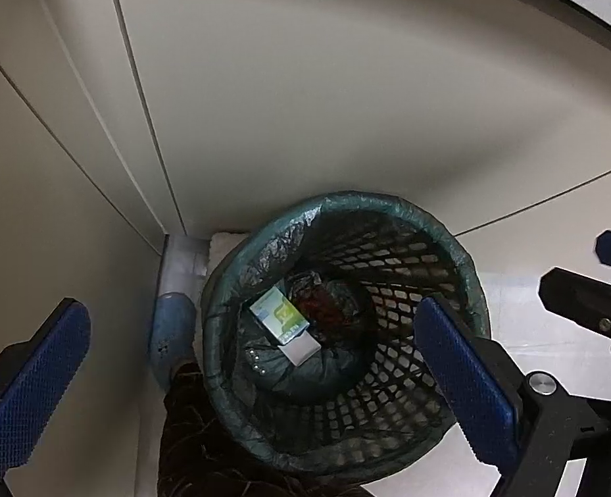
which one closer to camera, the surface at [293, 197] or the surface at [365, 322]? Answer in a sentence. The surface at [293, 197] is in front.
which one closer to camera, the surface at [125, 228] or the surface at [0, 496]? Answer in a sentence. The surface at [0, 496] is in front.
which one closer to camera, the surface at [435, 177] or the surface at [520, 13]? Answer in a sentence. The surface at [520, 13] is in front.
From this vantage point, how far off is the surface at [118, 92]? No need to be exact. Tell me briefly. Around 230 millimeters.
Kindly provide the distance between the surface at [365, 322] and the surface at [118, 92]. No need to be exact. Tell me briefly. Looks like 477 millimeters.
